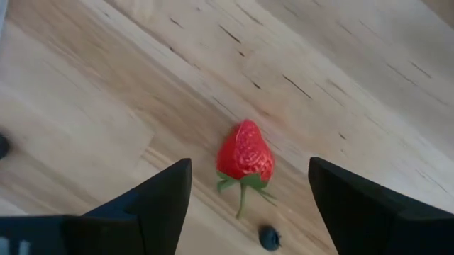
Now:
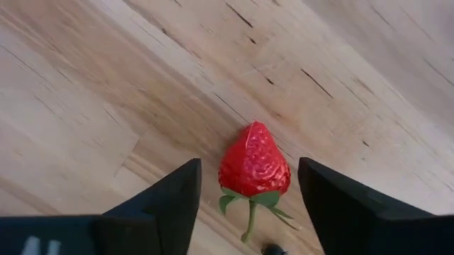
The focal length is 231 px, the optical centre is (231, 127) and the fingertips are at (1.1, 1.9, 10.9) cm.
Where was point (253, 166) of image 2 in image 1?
[241, 155]
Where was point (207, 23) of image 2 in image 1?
[204, 41]
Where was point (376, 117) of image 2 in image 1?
[350, 114]
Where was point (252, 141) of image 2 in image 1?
[241, 135]
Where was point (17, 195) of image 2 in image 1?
[60, 182]
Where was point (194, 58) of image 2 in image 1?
[195, 69]
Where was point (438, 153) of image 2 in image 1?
[407, 143]
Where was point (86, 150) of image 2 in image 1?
[113, 145]
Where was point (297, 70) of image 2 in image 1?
[279, 76]
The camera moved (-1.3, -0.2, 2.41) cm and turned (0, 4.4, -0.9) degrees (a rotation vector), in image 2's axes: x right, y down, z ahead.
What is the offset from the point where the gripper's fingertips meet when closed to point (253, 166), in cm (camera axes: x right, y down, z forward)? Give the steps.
Same point in image 1: (241, 155)
Lens distortion: small
With the camera's turn undone = (241, 155) rotated by (0, -4.4, 0.9) degrees = (223, 155)
Parallax in x = 223 − 253 = -30 px
Pixels from centre = 223 − 231 = -8 px
Depth = (focal length × move right − pixels from centre × move ahead) / parallax = (231 × (-1.3) − (-8) × 2.41) / (-30) = (-300.3 − (-19.28)) / (-30) = -281.02 / (-30) = 9.4 cm
Right of the camera = (x − centre x) × depth / focal length = (253 − 231) × 9.4 / 231 = 0.9 cm
Down from the camera = (y − centre y) × depth / focal length = (166 − 127) × 9.4 / 231 = 1.6 cm
From the fingertips = (right, down, depth) − fingertips = (0.9, 1.6, 9.4) − (1.1, 1.9, 10.9) = (-0.2, -0.3, -1.5) cm
If I closed now, would that point be between the fingertips? yes
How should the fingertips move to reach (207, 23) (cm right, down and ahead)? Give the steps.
Same point in image 1: (204, 41)
Lens distortion: small
With the camera's turn undone = (204, 41) rotated by (0, -4.4, 0.9) degrees = (187, 39)
Parallax in x = 187 − 207 = -20 px
Pixels from centre = 187 − 231 = -44 px
Depth = (focal length × move right − pixels from centre × move ahead) / parallax = (231 × (-1.3) − (-44) × 2.41) / (-20) = (-300.3 − (-106.04)) / (-20) = -194.26 / (-20) = 9.7 cm
Right of the camera = (x − centre x) × depth / focal length = (207 − 231) × 9.7 / 231 = -1.0 cm
Down from the camera = (y − centre y) × depth / focal length = (23 − 127) × 9.7 / 231 = -4.4 cm
From the fingertips = (right, down, depth) − fingertips = (-1.0, -4.4, 9.7) − (1.1, 1.9, 10.9) = (-2.1, -6.3, -1.2) cm
If I closed now, would that point be between the fingertips? no
